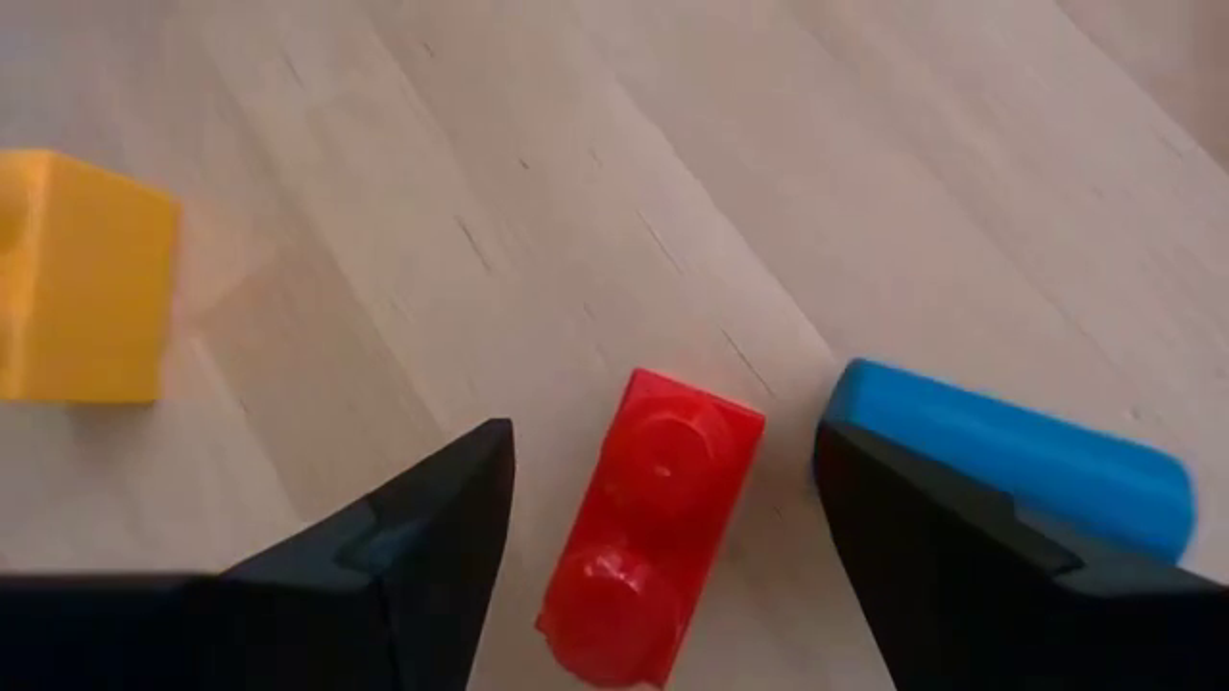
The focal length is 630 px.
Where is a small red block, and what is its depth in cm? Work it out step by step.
Pixel: (653, 519)
Edges: (578, 510), (710, 561)
Apparent size = √((710 − 578)² + (561 − 510)²) = 142 px
Actual size ≈ 2.9 cm
Distance = focal length × actual size ÷ apparent size = 630 × 2.9 ÷ 142 = 12.9 cm
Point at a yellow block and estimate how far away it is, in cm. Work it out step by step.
Pixel: (77, 279)
Edges: (90, 166), (90, 402)
Apparent size = 402 − 166 = 236 px
Actual size ≈ 6.3 cm
Distance = focal length × actual size ÷ apparent size = 630 × 6.3 ÷ 236 = 16.8 cm
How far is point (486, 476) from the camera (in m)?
0.085
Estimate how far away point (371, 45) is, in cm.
18.4
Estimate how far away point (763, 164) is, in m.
0.158
